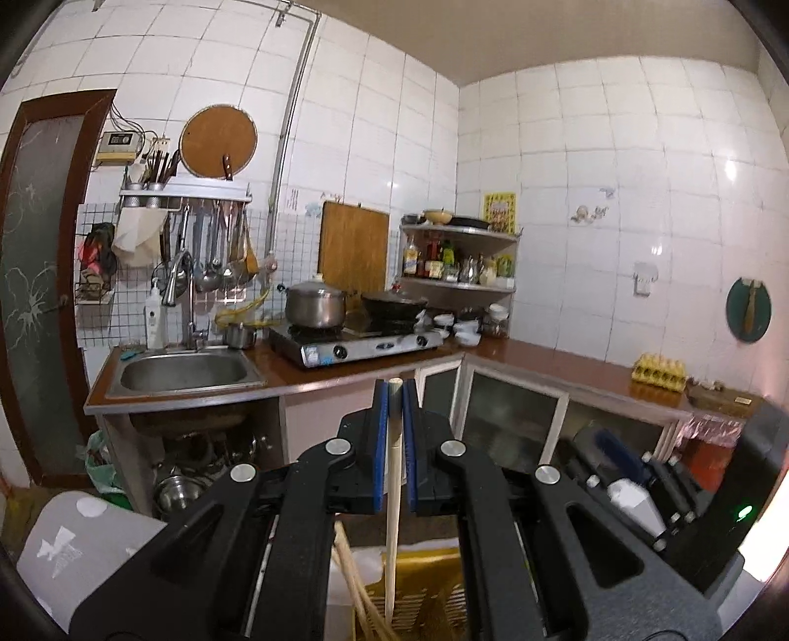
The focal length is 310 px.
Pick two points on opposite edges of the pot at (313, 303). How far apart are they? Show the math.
Physical size ~ 24.9 cm
Opposite edges: (285, 312), (345, 295)
Size in the image = sqrt((345 - 285)**2 + (312 - 295)**2) = 62 px
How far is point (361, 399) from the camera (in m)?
1.148
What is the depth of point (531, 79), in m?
1.540
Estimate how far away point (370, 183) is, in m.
1.640
